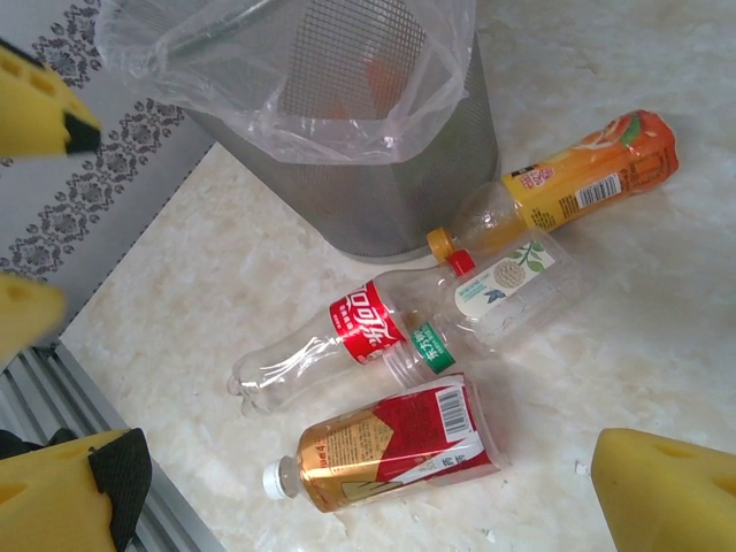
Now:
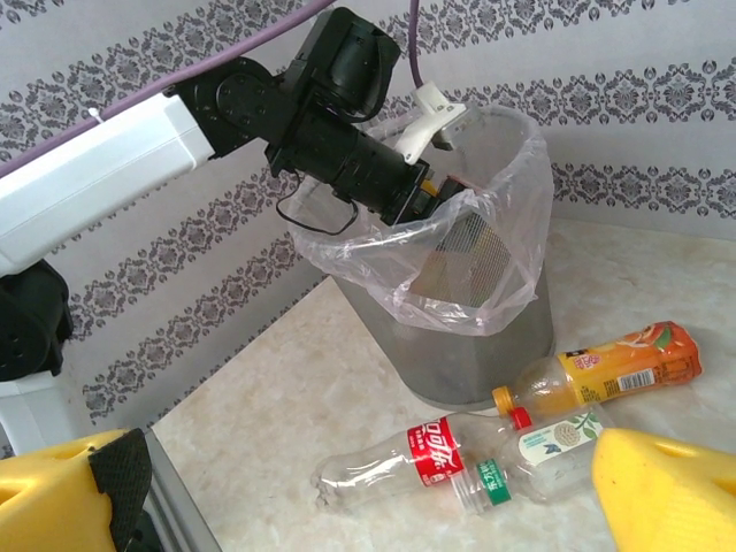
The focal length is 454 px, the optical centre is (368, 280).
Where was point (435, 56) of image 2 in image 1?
out of view
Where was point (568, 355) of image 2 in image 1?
[514, 175]
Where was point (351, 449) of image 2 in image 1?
[276, 327]
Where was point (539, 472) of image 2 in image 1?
[484, 325]
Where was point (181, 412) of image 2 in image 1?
[88, 315]
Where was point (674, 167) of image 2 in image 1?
out of view
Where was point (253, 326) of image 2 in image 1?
[154, 201]
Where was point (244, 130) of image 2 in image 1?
moved
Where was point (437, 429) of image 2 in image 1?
[364, 300]
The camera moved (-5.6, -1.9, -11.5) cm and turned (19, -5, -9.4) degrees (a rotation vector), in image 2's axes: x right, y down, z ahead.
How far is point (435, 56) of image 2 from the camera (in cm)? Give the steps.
In image 1: out of view, so can't triangulate
Depth ≈ 74.9 cm
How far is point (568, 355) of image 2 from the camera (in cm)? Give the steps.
In image 1: (514, 175)
Lens distortion: small
With the camera's turn undone = (514, 175) rotated by (-19, 5, 9.4) degrees = (560, 355)
Disparity in x = 560 − 568 = -8 px, too small to triangulate
Depth ≈ 48.1 cm
